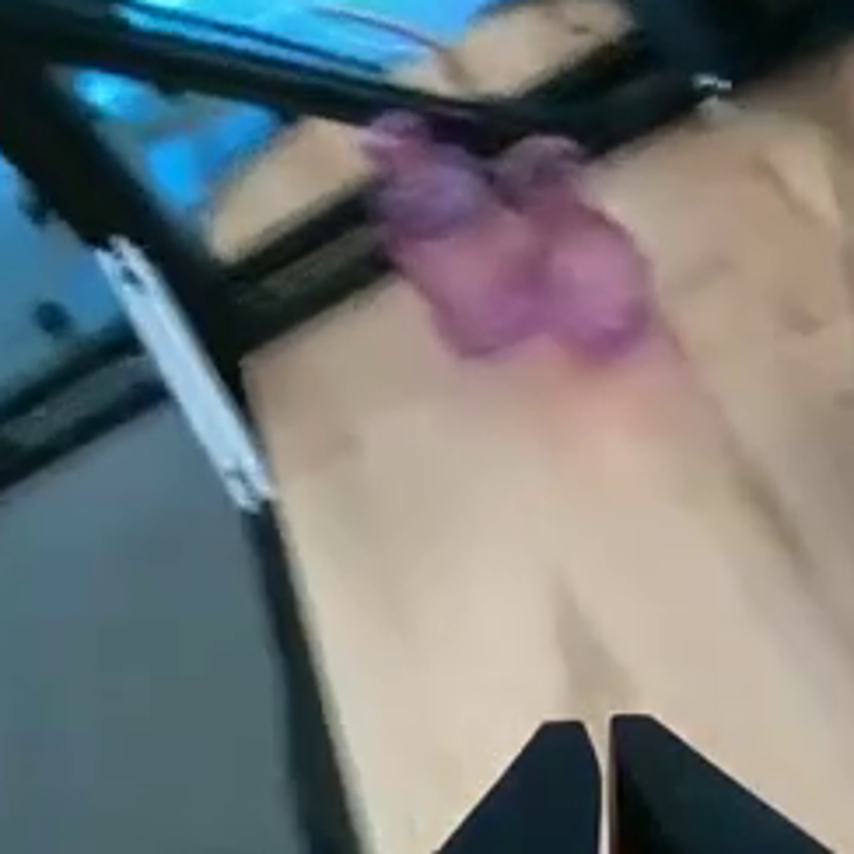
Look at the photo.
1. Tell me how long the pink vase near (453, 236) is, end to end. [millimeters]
126
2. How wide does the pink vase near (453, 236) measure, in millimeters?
60
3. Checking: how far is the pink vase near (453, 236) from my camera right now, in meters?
0.541
